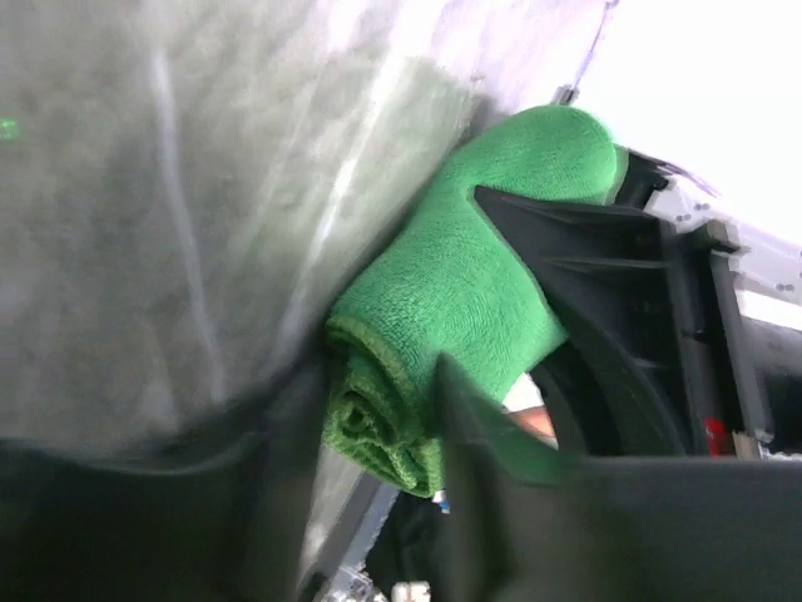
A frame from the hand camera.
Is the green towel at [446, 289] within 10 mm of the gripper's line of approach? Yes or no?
No.

